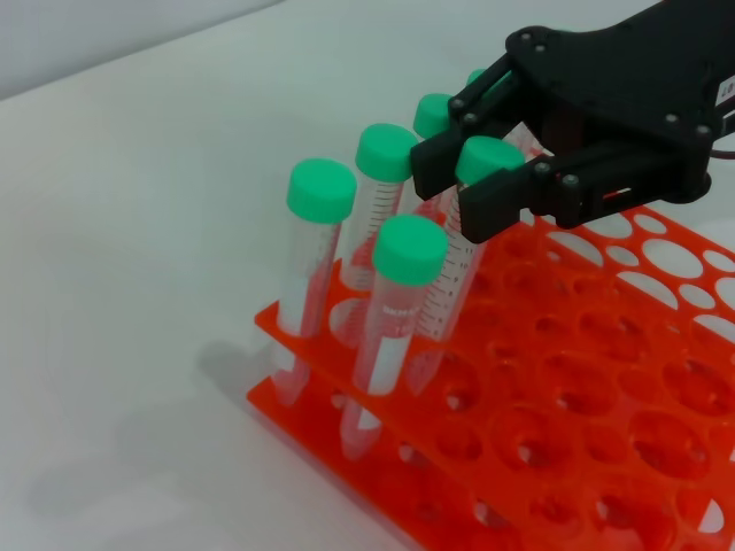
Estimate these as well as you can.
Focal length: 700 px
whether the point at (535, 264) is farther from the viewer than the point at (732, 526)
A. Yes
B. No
A
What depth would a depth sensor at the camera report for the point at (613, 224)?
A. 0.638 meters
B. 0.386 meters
B
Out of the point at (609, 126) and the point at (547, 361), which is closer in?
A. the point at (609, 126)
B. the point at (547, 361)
A
